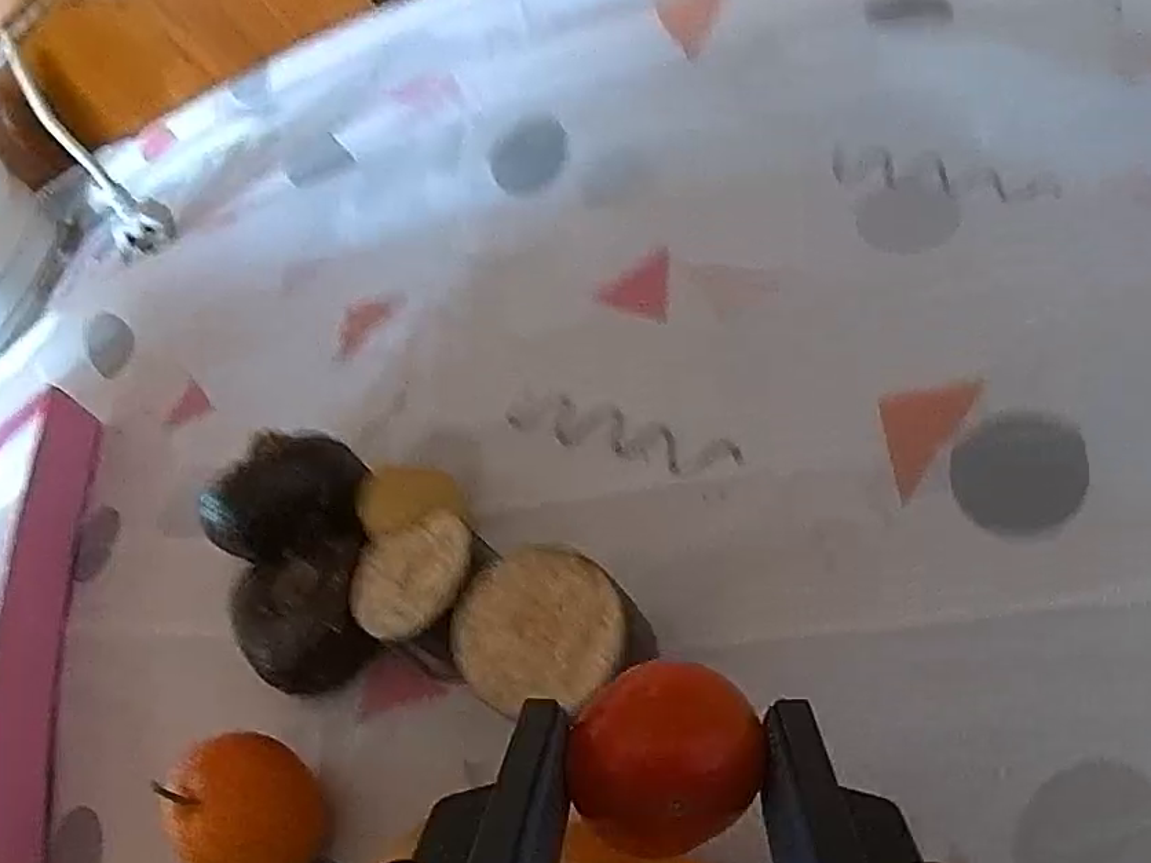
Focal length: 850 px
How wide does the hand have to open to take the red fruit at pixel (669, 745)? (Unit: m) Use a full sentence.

The span of the red fruit at pixel (669, 745) from edge to edge is 0.027 metres.

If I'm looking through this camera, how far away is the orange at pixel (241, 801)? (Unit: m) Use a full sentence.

The z-distance from the camera to the orange at pixel (241, 801) is 0.156 metres.

